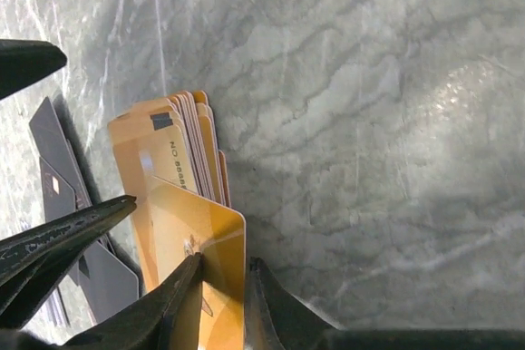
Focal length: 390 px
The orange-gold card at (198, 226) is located 2cm from the end effector's fingertips.
